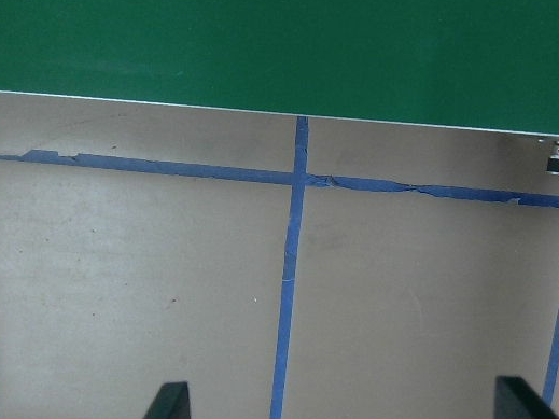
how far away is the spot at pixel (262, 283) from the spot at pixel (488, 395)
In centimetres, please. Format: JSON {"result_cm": 22.6}
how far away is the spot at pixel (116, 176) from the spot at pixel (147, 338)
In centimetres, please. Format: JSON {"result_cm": 14.0}
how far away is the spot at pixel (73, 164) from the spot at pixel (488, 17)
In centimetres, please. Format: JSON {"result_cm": 32.3}
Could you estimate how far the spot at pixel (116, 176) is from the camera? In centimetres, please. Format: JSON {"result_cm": 40.7}
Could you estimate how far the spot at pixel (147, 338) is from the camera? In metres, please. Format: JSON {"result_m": 0.430}
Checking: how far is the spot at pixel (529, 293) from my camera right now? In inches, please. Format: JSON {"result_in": 16.6}
